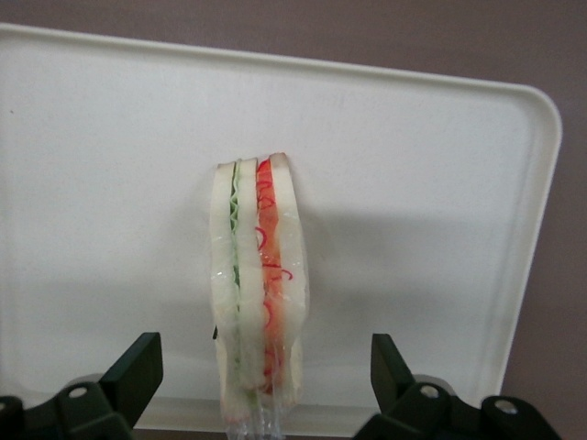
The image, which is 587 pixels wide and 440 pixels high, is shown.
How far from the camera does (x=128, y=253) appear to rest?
24.5cm

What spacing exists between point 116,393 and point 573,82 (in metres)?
0.31

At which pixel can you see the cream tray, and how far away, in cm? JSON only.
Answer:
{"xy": [111, 183], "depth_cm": 23.5}

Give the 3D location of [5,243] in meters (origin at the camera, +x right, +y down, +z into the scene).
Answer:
(-0.196, 0.013, 0.239)

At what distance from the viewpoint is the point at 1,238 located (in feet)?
0.78

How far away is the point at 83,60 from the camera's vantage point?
0.22m

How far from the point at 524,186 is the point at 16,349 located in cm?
38.0

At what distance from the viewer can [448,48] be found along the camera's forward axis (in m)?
0.23

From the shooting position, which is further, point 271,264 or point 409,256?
point 409,256

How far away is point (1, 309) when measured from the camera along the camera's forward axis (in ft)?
0.81

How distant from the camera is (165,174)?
9.28 inches

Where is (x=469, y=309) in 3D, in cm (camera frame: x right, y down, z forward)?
(13.0, 6.4, 26.7)

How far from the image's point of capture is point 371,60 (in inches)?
8.96

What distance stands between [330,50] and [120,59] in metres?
0.13

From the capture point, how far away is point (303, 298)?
0.611 ft

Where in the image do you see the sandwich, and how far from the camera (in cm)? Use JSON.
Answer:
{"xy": [258, 293], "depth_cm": 18.1}

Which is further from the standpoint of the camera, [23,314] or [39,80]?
[23,314]

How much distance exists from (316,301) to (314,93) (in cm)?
14.4

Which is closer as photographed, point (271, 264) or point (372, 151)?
point (271, 264)
